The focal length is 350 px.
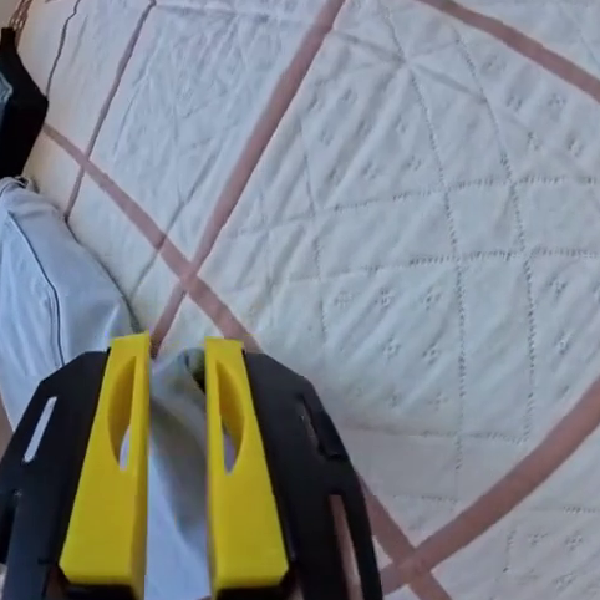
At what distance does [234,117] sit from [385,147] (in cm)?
8.9

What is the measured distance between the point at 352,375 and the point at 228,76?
0.594 feet

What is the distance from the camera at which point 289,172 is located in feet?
0.563

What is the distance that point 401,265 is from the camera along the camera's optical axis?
0.478 feet

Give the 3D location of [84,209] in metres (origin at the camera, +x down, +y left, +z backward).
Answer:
(-0.089, 0.181, -0.267)

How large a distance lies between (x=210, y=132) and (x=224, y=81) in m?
0.034

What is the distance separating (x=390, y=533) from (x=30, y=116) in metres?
0.526

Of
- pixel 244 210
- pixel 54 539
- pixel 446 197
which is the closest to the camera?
pixel 54 539

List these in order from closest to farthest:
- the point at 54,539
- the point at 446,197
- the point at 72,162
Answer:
the point at 54,539, the point at 446,197, the point at 72,162

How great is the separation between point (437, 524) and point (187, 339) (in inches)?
6.35

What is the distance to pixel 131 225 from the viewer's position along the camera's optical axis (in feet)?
0.753

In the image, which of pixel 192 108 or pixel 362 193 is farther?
pixel 192 108

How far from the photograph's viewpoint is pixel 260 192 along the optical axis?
179 mm

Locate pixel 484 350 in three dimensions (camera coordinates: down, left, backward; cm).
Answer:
(1.5, -7.1, -12.8)

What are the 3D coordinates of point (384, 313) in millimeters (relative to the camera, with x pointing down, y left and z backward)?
(4, -35, -147)

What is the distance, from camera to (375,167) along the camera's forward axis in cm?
15.2

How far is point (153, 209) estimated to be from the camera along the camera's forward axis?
8.59 inches

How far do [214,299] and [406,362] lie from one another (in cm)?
10.4

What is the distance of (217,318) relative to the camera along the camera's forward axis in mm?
186

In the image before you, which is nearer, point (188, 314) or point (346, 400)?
point (346, 400)

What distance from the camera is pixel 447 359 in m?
0.134

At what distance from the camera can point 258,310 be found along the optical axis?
0.175m
